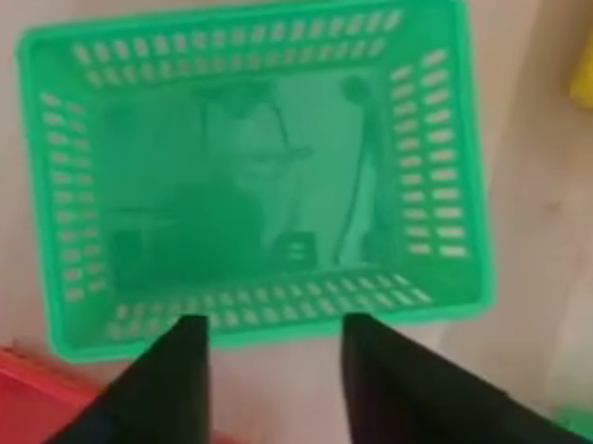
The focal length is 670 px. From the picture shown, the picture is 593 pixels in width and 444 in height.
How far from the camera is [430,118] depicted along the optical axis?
26.0 cm

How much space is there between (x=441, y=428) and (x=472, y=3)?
258mm

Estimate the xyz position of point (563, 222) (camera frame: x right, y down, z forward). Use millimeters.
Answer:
(111, 0, 299)

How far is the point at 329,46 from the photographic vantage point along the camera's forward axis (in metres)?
0.26

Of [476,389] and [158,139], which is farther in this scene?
[158,139]

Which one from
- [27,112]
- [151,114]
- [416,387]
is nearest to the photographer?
[416,387]

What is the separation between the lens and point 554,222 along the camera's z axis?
29.8 cm

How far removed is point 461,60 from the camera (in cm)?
23.7

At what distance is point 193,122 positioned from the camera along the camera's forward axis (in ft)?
0.90

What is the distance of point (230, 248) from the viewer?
275 millimetres

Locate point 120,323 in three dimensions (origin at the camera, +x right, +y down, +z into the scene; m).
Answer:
(-0.067, 0.038, 0.245)

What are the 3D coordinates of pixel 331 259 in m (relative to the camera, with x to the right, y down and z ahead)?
(0.013, 0.016, 0.282)

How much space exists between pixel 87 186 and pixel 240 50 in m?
0.08

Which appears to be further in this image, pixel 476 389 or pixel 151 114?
pixel 151 114

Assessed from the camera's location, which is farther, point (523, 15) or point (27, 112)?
point (523, 15)

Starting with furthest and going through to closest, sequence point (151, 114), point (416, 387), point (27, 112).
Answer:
1. point (151, 114)
2. point (27, 112)
3. point (416, 387)

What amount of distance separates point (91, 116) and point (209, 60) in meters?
0.06

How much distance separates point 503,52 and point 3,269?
23.0 centimetres

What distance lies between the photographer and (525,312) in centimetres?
29.6

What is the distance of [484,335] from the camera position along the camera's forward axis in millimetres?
293

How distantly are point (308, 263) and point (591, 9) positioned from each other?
16.4 centimetres

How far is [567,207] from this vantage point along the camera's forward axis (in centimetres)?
29.9
